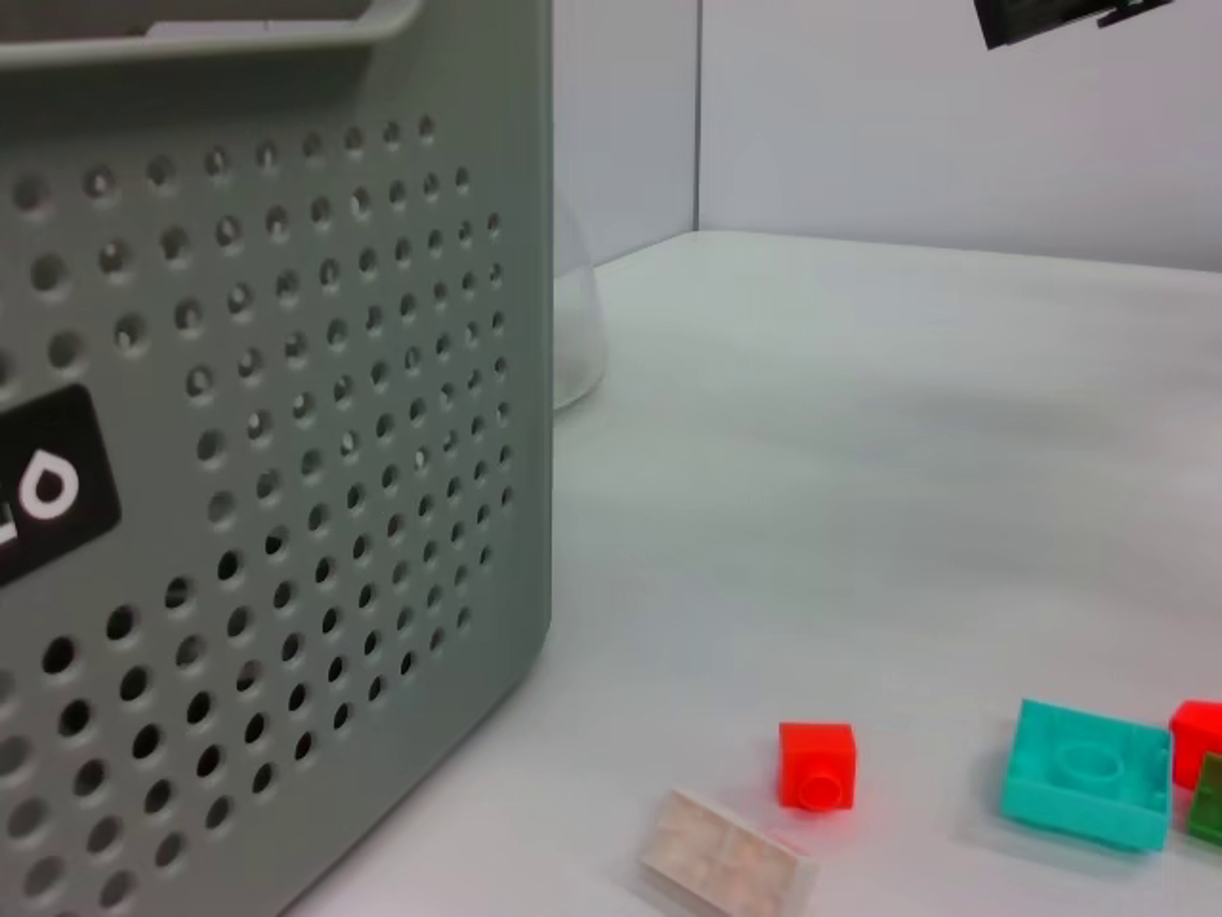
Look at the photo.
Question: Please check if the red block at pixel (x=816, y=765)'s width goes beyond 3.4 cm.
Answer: no

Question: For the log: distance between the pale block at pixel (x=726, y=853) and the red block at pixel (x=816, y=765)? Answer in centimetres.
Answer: 3.4 cm

